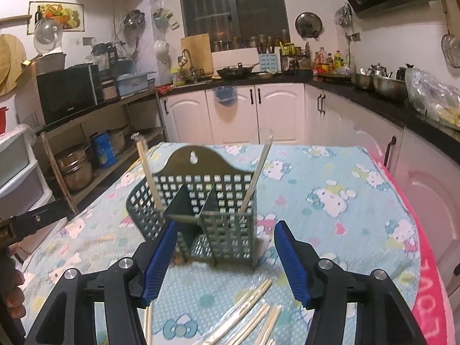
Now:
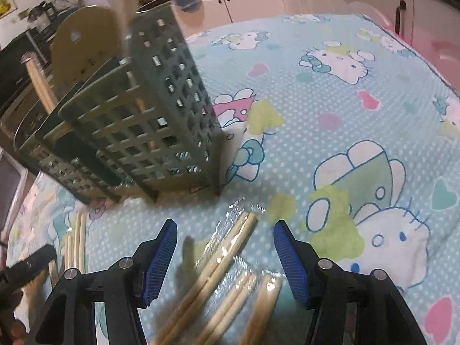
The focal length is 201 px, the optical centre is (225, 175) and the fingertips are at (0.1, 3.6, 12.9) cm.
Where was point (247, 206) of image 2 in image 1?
[268, 276]
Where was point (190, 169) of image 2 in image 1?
[245, 255]
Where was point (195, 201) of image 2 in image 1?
[241, 271]
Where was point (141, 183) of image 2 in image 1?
[214, 256]
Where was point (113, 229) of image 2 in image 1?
[185, 277]
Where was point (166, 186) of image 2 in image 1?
[225, 260]
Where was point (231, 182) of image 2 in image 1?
[262, 265]
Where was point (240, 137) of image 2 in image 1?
[267, 244]
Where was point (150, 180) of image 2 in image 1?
[219, 256]
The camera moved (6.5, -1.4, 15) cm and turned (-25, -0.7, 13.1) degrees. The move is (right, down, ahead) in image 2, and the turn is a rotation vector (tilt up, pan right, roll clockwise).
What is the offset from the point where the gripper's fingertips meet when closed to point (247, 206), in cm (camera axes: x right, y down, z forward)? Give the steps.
In image 1: (268, 276)
Lens distortion: too large to triangulate
Depth by eye ≈ 13.0 cm
Right of the camera = (x - centre x) × depth / focal length = (247 - 225) × 13.0 / 201 = 1.4 cm
Down from the camera = (y - centre y) × depth / focal length = (206 - 175) × 13.0 / 201 = 2.0 cm
From the fingertips = (right, down, depth) - fingertips = (1.4, 2.0, 13.0) - (0.1, 3.6, 12.9) = (1.3, -1.6, 0.1) cm
Between the fingers? maybe
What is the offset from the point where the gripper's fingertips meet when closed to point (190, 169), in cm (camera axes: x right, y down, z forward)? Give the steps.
In image 1: (245, 255)
Lens distortion: small
With the camera's turn undone = (245, 255) rotated by (25, 0.7, -13.1) degrees = (253, 158)
Parallax in x = 253 - 190 = 63 px
Pixels from centre = 253 - 225 = 28 px
Depth = (focal length × move right - pixels from centre × move ahead) / parallax = (201 × 6.5 - 28 × 15) / 63 = (1306.5 - 420) / 63 = 886.5 / 63 = 14.1 cm
Right of the camera = (x - centre x) × depth / focal length = (190 - 225) × 14.1 / 201 = -2.5 cm
Down from the camera = (y - centre y) × depth / focal length = (169 - 175) × 14.1 / 201 = -0.4 cm
From the fingertips = (right, down, depth) - fingertips = (-2.5, -0.4, 14.1) - (0.1, 3.6, 12.9) = (-2.6, -4.0, 1.2) cm
Between the fingers? no
